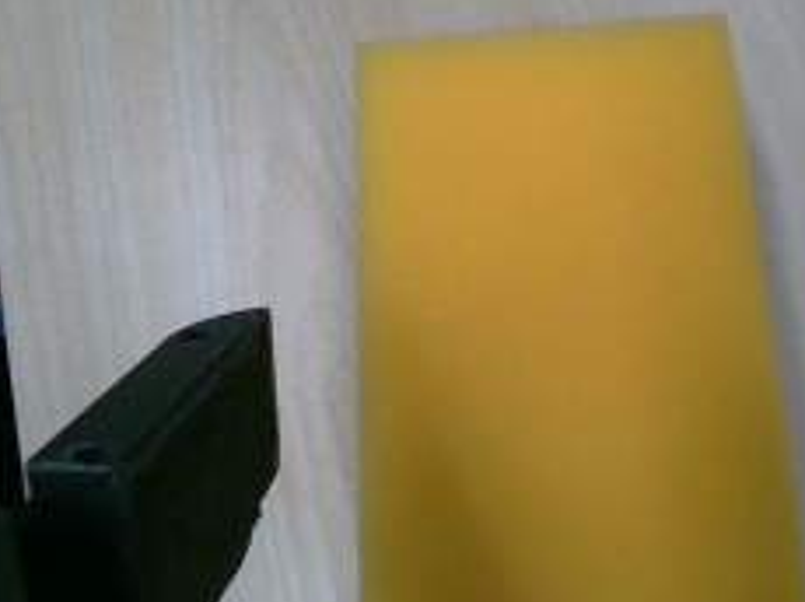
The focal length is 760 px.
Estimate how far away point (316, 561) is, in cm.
15.2
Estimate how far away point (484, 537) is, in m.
0.12
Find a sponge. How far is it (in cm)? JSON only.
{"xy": [586, 547], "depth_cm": 11.7}
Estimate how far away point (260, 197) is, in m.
0.17
